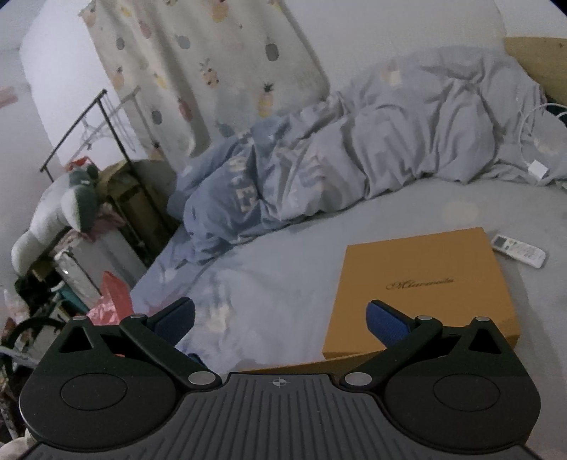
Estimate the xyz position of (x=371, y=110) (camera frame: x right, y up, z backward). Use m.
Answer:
(0.304, 0.421, -0.779)

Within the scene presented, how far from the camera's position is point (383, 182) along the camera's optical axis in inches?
27.98

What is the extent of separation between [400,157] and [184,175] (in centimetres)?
98.0

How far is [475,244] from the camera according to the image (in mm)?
374

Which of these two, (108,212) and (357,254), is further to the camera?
(108,212)

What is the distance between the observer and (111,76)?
44.30 inches

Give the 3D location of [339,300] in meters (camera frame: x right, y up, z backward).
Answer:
(0.096, -0.103, -0.421)

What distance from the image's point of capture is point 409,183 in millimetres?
707

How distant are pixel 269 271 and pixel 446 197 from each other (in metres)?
0.492

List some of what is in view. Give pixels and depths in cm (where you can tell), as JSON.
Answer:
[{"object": "plush toy", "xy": [67, 209], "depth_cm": 83.6}, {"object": "yellow lid", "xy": [421, 287], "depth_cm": 36.5}, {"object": "white remote control", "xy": [519, 250]}]

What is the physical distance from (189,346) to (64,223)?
36.53 inches

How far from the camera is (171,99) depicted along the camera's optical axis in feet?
3.846

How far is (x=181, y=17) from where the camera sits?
3.041 ft

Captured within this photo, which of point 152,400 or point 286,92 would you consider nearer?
point 152,400

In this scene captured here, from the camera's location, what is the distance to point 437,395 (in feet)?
0.146

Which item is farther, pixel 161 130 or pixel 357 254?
pixel 161 130

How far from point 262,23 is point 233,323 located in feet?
3.974

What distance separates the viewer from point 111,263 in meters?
1.096
